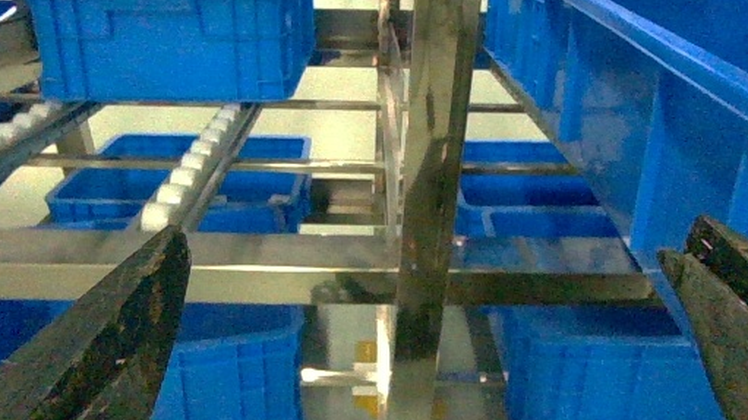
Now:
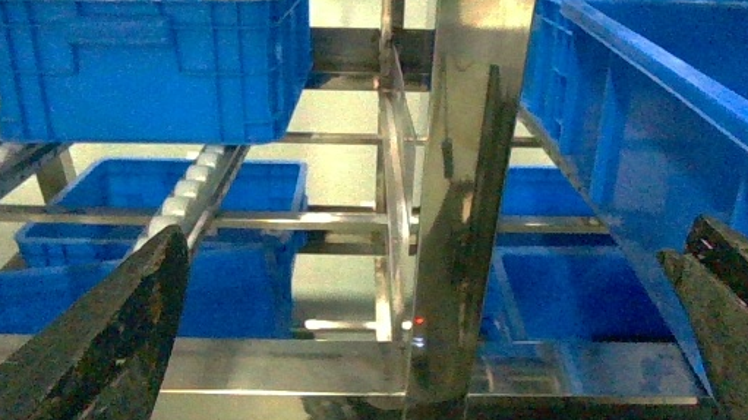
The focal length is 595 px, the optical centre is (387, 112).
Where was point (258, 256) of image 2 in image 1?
[267, 213]
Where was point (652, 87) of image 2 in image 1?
[601, 31]
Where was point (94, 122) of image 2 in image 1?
[126, 82]
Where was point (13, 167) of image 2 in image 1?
[54, 123]
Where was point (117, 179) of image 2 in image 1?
[134, 153]
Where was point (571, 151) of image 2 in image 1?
[545, 106]
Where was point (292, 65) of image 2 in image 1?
[299, 35]
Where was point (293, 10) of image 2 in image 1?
out of view
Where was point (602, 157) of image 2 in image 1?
[567, 100]
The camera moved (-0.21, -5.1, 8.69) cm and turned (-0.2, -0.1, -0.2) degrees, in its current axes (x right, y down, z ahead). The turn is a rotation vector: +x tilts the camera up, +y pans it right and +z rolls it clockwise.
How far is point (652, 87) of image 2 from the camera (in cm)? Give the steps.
In image 1: (601, 31)
Lens distortion: small
Corrected for the turn = (601, 31) rotated by (0.2, 0.1, 0.2) degrees = (603, 30)
Shift in y = 30 - 87 = -57 px
Pixels from centre = 30 - 112 = -82 px
Depth = (focal length · move down - pixels from centre · move ahead) / shift = (595 · (-5.1) - (-82) · 8.69) / (-57) = (-3034.5 - (-712.58)) / (-57) = -2321.92 / (-57) = 40.7 cm
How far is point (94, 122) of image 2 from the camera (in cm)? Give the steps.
In image 1: (126, 82)
Lens distortion: small
Corrected for the turn = (126, 82) rotated by (0.2, 0.1, 0.2) degrees = (127, 79)
Shift in y = 79 - 122 = -43 px
Pixels from centre = 79 - 112 = -33 px
Depth = (focal length · move down - pixels from centre · move ahead) / shift = (595 · (-5.1) - (-33) · 8.69) / (-43) = (-3034.5 - (-286.77)) / (-43) = -2747.73 / (-43) = 63.9 cm
